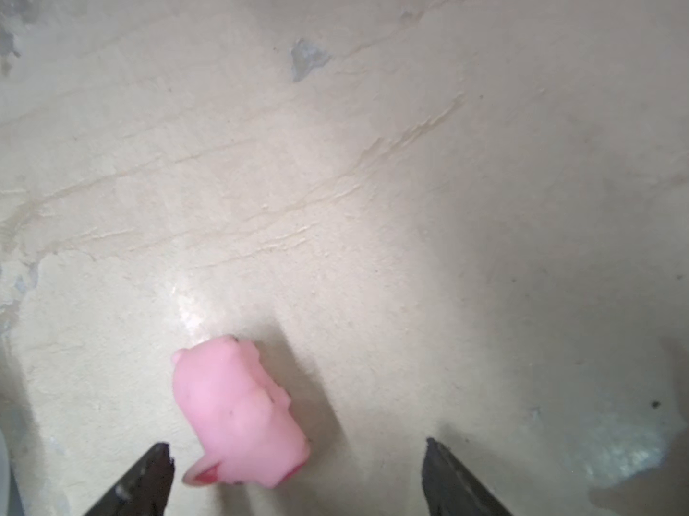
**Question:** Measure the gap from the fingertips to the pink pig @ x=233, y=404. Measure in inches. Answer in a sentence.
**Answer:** It's 1.0 inches.

